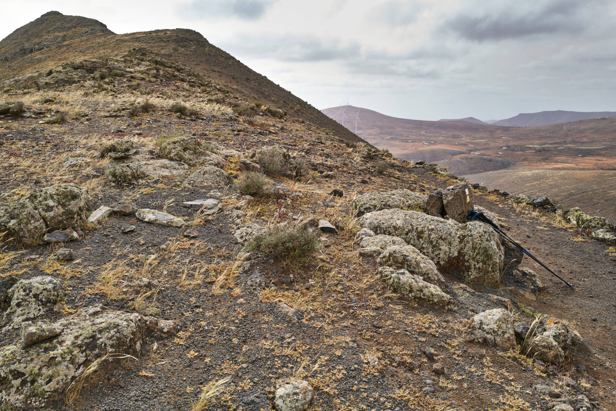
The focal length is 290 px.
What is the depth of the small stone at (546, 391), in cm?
332.6
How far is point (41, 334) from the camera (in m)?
2.74
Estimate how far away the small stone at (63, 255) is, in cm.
429.7
